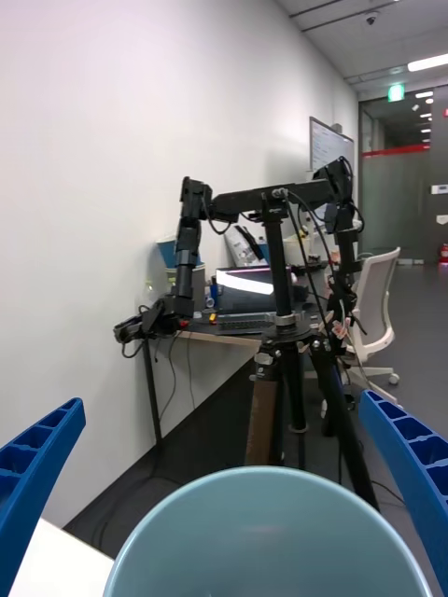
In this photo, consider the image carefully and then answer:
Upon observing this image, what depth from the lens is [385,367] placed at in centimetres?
266.6

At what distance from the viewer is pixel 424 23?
3792 millimetres

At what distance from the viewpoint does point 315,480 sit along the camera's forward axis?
25.3 cm

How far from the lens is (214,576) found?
0.829 feet

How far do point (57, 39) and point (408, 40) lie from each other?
439.0 centimetres

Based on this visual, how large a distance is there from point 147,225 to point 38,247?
58.4 cm

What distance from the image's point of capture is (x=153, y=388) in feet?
6.08

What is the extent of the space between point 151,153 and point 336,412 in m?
1.53

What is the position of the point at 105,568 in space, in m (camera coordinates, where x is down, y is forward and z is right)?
(0.322, 0.436, -0.138)

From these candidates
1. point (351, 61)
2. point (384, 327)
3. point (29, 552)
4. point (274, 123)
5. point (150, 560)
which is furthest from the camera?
point (351, 61)

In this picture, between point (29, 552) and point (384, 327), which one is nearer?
point (29, 552)

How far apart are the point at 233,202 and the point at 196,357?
65.03 inches

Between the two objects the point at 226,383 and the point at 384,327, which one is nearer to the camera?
the point at 384,327

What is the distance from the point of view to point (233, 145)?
2.48 metres

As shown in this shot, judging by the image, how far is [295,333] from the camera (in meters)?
0.72

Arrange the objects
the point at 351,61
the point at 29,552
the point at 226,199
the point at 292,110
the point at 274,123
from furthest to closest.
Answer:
the point at 351,61
the point at 292,110
the point at 274,123
the point at 226,199
the point at 29,552

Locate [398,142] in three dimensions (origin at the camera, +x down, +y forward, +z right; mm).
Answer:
(-2588, 5893, 2884)

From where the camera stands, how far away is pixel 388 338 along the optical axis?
213.9 centimetres

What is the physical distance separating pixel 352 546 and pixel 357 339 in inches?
74.98

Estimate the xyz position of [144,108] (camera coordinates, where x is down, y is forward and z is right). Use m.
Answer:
(-0.916, 1.729, -0.361)

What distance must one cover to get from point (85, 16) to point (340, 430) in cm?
172.9

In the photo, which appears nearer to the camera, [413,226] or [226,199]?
[226,199]

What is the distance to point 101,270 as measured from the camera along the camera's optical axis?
1.55m
